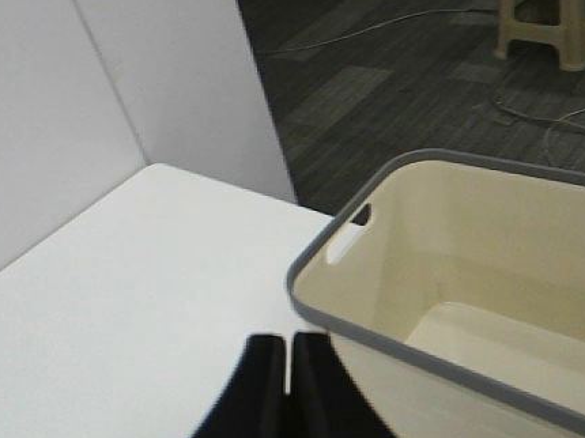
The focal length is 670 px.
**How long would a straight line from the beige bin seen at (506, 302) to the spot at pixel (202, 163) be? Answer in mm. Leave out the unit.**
821

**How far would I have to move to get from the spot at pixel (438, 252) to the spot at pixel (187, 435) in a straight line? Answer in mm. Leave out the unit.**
350

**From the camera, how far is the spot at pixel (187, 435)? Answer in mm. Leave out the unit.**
752

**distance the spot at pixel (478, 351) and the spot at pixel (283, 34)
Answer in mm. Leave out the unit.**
3061

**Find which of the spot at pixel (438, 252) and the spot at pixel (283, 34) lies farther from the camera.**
spot at pixel (283, 34)

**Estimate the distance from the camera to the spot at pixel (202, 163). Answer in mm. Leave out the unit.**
1424

